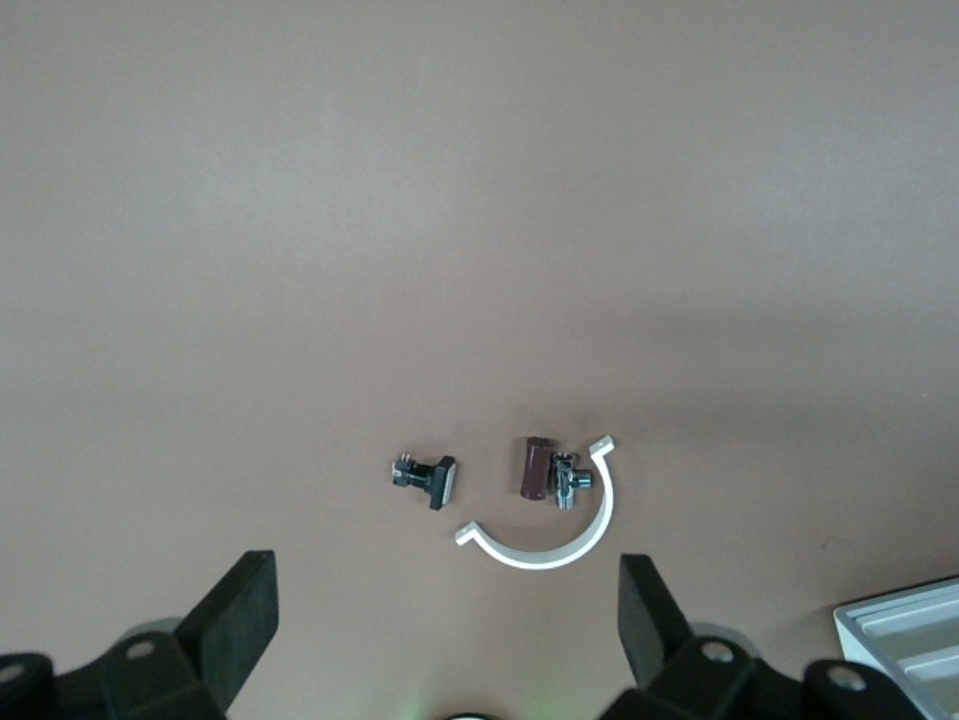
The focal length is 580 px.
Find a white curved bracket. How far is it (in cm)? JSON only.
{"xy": [517, 558], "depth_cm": 63.2}
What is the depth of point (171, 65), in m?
0.557
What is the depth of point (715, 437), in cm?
61.1
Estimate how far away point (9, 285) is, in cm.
60.8
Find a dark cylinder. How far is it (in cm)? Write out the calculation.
Pixel: (537, 468)
Edge pixels: (532, 500), (541, 439)
Size in pixels = √((541 − 532)² + (500 − 439)²) = 62 px
Actual size ≈ 6.5 cm
Distance from the camera = focal length × actual size ÷ size in pixels = 580 × 6.5 ÷ 62 = 60.8 cm
